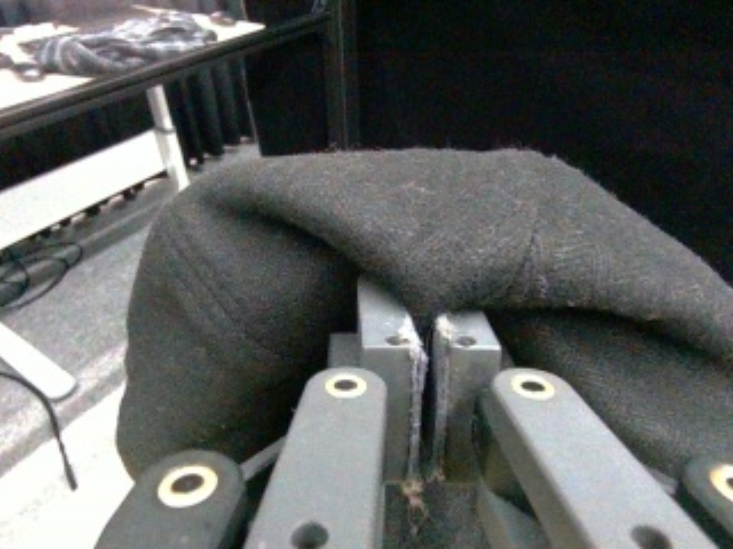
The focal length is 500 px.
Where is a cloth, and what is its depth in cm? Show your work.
Position in the image: (143, 40)
Edges: (41, 65), (204, 28)
Size in the image = √((204 - 41)² + (65 - 28)²) = 167 px
Physical size ≈ 36.5 cm
Depth = focal length × physical size / size in the image = 500 × 36.5 / 167 = 109.3 cm
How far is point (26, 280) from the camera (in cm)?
172.2
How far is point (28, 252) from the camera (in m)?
1.848
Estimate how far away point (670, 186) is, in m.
1.220
